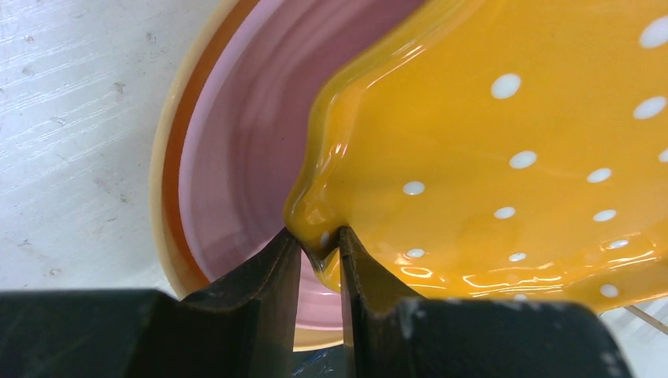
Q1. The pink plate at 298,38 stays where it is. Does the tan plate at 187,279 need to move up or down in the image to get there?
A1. up

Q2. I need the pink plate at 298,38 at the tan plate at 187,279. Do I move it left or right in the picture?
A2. left

